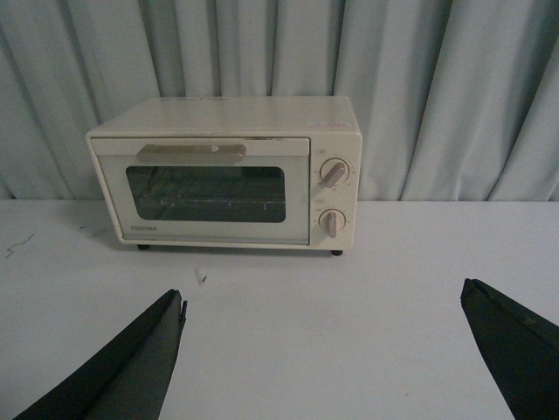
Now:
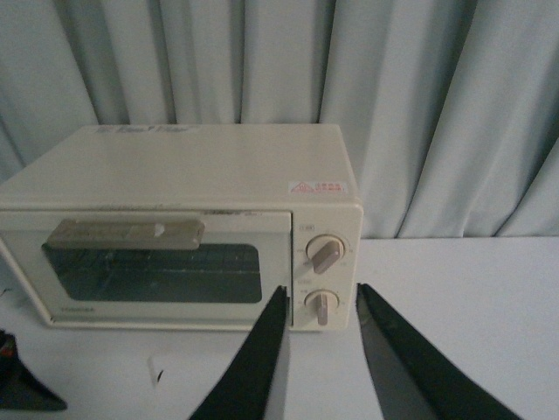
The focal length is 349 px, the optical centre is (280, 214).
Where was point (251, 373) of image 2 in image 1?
on the gripper
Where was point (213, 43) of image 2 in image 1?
[250, 26]
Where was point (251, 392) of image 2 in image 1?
on the gripper
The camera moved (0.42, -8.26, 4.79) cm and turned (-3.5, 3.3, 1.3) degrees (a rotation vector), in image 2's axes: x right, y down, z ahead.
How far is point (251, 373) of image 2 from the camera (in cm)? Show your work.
In image 1: it moves with the camera, so can't triangulate
Estimated depth ≈ 6.6 cm
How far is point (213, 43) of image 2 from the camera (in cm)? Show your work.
In image 1: (250, 26)
Lens distortion: small
Without the rotation = (250, 26) rotated by (3.5, -3.3, -1.3) degrees = (223, -3)
Shift in y = -3 - 43 = -46 px
Pixels from centre = -3 - 214 = -217 px
Depth = (focal length * move down - pixels from centre * move ahead) / shift = (349 * (-8.26) - (-217) * 4.79) / (-46) = (-2882.74 - (-1039.43)) / (-46) = -1843.31 / (-46) = 40.1 cm
